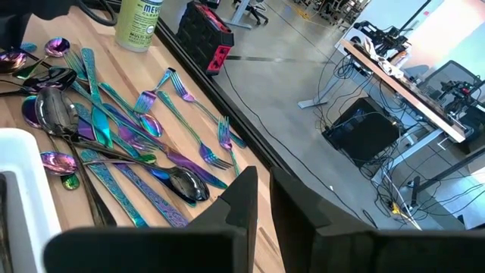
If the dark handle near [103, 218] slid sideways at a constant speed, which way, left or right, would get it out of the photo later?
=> Right.
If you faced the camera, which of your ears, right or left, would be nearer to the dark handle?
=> Right.
